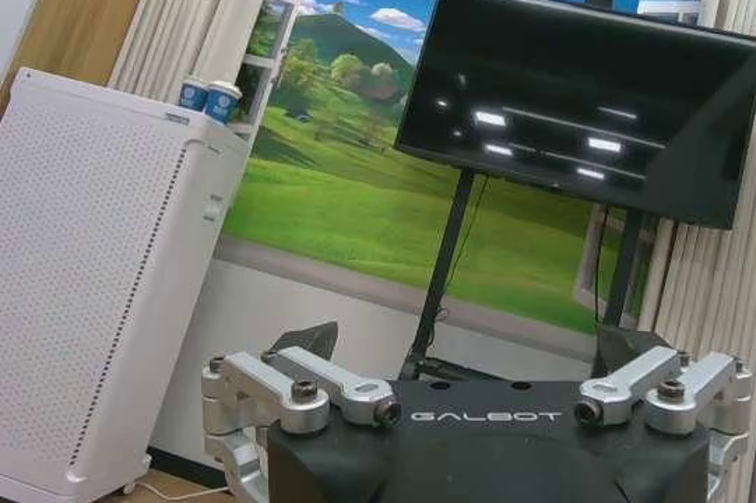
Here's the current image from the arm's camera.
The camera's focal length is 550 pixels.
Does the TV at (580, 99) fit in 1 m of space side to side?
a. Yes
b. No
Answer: a
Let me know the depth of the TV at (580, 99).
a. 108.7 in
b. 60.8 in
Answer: b
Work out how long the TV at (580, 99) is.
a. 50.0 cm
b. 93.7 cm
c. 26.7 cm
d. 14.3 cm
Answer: b
